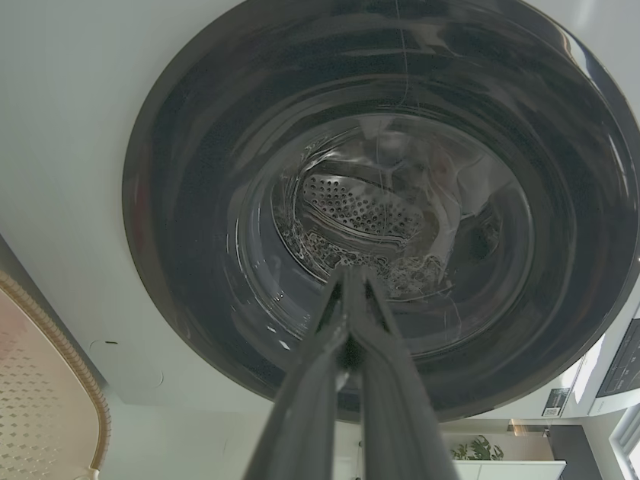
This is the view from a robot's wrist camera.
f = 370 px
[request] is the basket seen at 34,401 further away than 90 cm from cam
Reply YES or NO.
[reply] NO.
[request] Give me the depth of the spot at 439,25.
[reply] About 26.1 cm.
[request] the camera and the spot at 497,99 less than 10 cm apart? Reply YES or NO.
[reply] NO.
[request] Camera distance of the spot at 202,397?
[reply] About 61.5 cm.
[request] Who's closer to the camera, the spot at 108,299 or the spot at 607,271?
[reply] The spot at 607,271.
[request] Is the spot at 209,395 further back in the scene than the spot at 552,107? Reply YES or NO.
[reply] YES.
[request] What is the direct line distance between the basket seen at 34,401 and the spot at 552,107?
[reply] About 61.0 cm.
